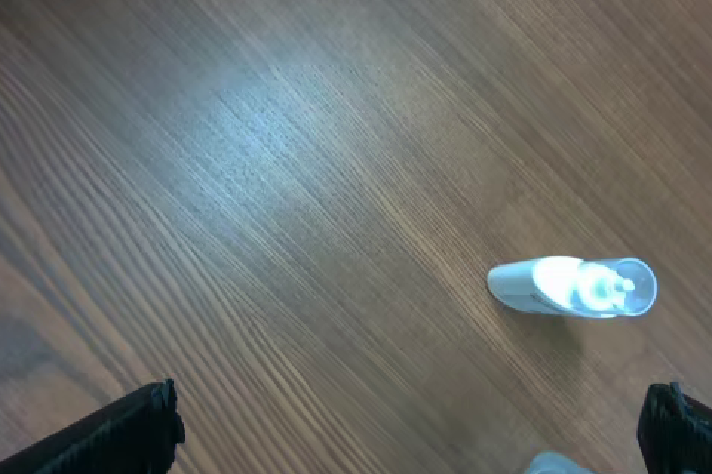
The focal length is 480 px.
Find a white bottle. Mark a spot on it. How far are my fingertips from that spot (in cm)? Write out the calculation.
Where the fingertips would meet: at (408, 408), depth ≈ 9.5 cm
White bottle: at (556, 283), depth ≈ 28.3 cm
Forward = object depth - fingertip depth = 28.3 - 9.5 = 18.8 cm
Right of the fingertips ≈ 8.6 cm
Down from the fingertips ≈ -0.7 cm
Straight-line distance = sqrt(forward^2 + right^2 + down^2) = sqrt(18.8^2 + 8.6^2 + (-0.7)^2) = 20.7 cm
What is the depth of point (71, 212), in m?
0.332
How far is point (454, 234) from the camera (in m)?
0.378
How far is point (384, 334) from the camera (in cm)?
35.9
